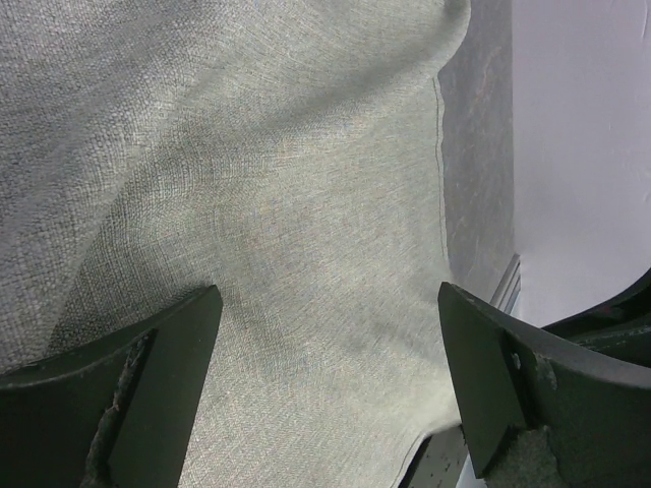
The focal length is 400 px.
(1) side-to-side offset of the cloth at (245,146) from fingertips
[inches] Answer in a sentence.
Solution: The left/right displacement of the cloth at (245,146) relative to the tool tip is 1.3 in to the left.
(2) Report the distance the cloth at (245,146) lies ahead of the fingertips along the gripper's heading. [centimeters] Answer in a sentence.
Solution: The forward distance from the fingertips along the approach axis to the cloth at (245,146) is 5.4 cm.
